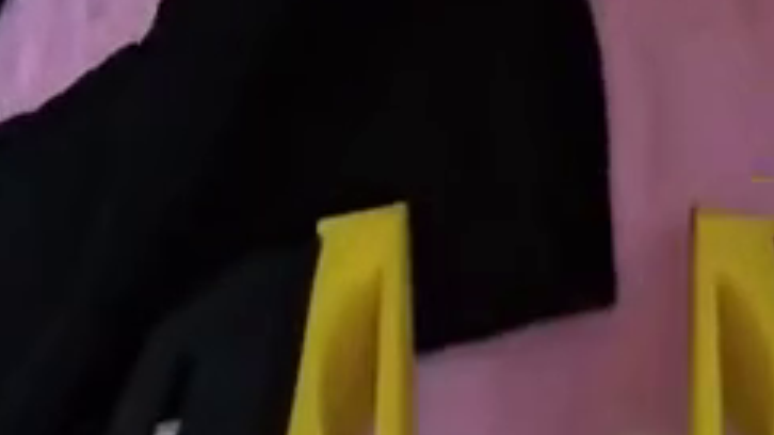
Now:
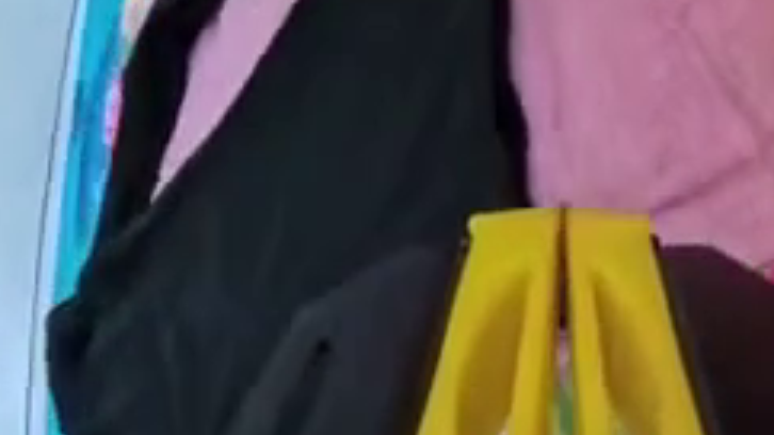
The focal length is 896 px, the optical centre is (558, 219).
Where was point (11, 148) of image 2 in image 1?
out of view
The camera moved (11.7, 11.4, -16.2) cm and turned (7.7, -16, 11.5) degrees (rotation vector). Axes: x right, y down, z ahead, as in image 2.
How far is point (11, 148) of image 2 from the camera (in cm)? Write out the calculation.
Match in image 1: out of view, so can't triangulate
Depth by eye ≈ 154.5 cm
